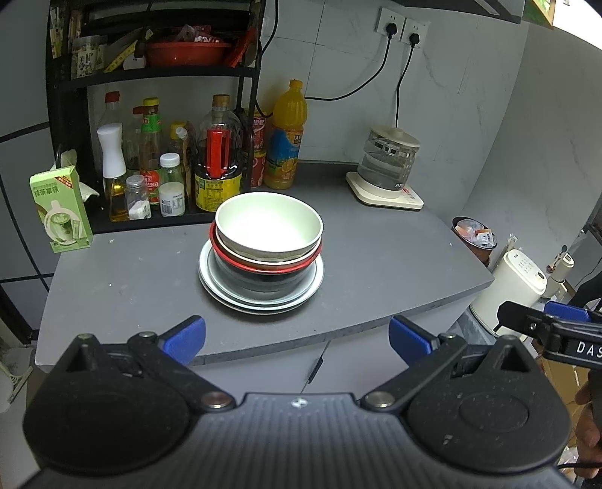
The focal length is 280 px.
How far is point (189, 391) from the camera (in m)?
0.062
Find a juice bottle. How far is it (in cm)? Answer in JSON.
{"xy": [289, 119], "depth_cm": 58.9}
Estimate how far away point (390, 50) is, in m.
0.606
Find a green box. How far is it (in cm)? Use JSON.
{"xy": [67, 231], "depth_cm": 39.6}
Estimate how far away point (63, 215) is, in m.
0.373
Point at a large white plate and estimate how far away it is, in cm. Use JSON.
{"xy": [203, 272], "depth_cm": 42.2}
